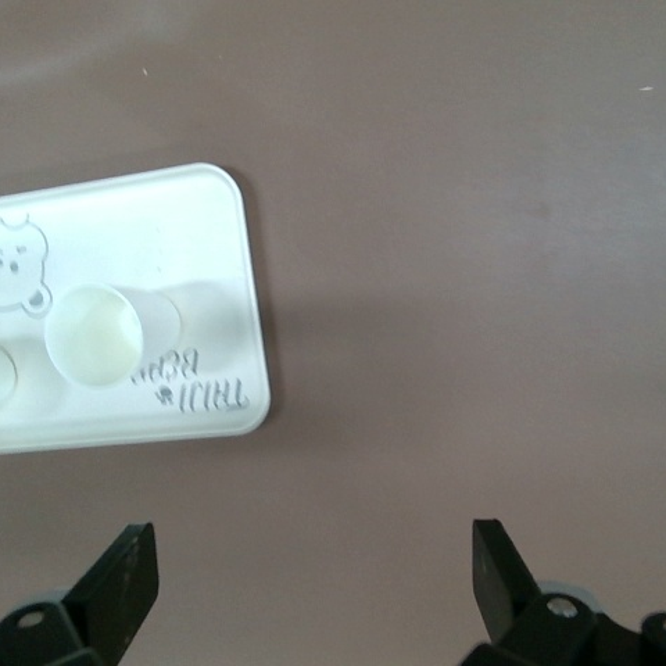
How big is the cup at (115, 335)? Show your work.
Physical size ≈ 9.7 cm
Edges: (45, 335), (179, 335)
Apparent size = 179 − 45 = 134 px
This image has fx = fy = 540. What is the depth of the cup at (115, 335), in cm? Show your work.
Depth = focal length × physical size / apparent size = 540 × 9.7 / 134 = 39.1 cm
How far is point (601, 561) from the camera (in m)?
0.425
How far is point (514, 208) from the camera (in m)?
0.403
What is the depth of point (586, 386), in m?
0.411
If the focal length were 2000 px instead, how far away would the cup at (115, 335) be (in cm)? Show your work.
Depth = focal length × physical size / apparent size = 2000 × 9.7 / 134 = 144.8 cm
